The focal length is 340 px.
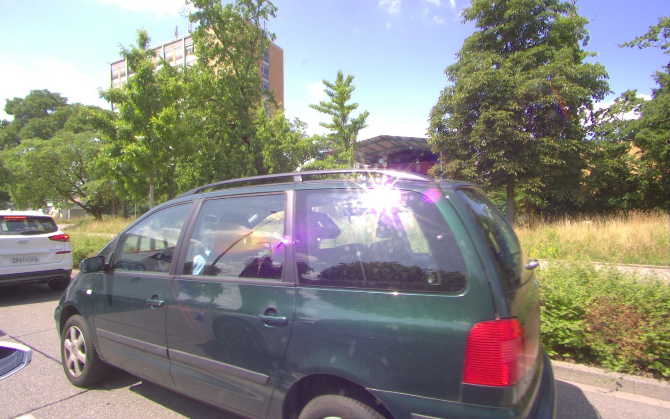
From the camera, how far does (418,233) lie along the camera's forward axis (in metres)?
1.70

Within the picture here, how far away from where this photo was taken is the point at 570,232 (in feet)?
33.4

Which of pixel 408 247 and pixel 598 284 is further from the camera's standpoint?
pixel 598 284

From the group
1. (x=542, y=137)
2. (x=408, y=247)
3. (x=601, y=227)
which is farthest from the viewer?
(x=542, y=137)

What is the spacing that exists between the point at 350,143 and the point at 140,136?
10162 millimetres

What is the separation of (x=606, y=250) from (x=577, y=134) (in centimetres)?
702

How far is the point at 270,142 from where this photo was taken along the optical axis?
18.6 metres

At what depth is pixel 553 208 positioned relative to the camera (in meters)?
18.6

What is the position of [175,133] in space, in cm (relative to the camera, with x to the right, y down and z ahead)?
(-370, -182, 793)

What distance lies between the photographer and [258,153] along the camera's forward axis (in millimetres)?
20442

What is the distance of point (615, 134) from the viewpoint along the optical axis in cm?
1644

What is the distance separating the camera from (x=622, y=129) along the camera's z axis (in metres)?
16.7

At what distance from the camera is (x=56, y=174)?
30886 millimetres

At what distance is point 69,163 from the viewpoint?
98.7ft

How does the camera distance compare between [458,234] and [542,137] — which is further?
[542,137]

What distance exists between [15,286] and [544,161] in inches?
628

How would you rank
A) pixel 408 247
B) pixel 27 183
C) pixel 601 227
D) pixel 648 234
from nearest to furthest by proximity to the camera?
pixel 408 247 → pixel 648 234 → pixel 601 227 → pixel 27 183

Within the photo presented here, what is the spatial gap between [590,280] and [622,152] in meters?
18.9

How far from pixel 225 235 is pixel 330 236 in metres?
1.41

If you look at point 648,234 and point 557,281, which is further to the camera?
point 648,234

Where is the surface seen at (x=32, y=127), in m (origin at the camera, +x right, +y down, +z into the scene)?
(-43.87, -12.33, 49.60)

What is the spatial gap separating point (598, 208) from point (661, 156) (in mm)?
3614

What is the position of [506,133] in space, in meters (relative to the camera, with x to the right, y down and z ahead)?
(6.56, -3.04, 13.17)
